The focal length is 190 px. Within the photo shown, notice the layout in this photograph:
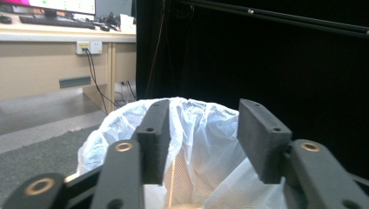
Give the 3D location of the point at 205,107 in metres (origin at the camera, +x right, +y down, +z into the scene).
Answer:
(0.033, 0.005, 0.296)

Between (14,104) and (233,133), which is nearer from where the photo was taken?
(233,133)

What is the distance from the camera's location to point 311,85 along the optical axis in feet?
2.908

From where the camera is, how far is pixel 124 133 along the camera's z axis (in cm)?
22.7

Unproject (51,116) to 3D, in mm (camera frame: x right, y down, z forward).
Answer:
(-1116, 97, 1572)

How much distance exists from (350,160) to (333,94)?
1.009 feet

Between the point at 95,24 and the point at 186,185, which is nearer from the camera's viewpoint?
the point at 186,185

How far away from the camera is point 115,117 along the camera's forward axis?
8.76 inches

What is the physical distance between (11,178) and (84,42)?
0.895 m

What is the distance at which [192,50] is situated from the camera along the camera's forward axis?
1308 millimetres

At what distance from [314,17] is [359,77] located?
1.025 ft

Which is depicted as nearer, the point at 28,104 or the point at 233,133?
the point at 233,133

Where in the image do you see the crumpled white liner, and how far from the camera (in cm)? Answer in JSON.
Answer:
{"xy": [205, 143], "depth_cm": 30.8}

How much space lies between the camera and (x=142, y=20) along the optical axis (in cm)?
121.6

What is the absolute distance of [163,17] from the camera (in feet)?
4.052

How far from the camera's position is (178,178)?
0.332 m

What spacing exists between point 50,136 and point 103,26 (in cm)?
91.2

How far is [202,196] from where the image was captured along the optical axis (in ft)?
1.122
